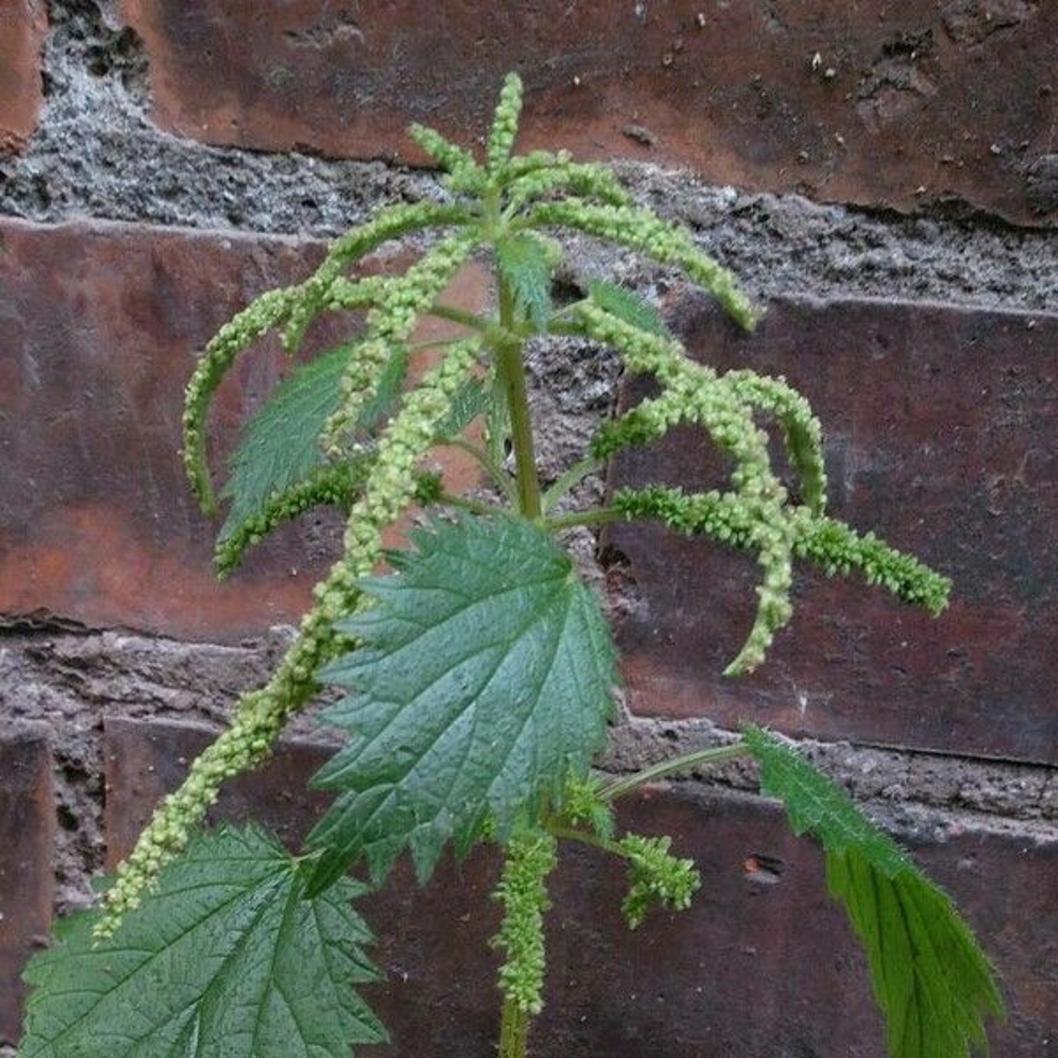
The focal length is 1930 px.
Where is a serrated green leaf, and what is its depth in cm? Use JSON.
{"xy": [461, 693], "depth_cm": 23.7}
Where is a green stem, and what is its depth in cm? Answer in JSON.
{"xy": [533, 510], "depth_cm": 26.9}
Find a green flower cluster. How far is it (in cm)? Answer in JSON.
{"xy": [309, 640], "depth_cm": 22.8}
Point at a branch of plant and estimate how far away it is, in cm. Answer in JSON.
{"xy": [674, 767], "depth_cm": 30.1}
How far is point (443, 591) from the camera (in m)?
0.240
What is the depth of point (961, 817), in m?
0.354
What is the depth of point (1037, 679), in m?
0.345
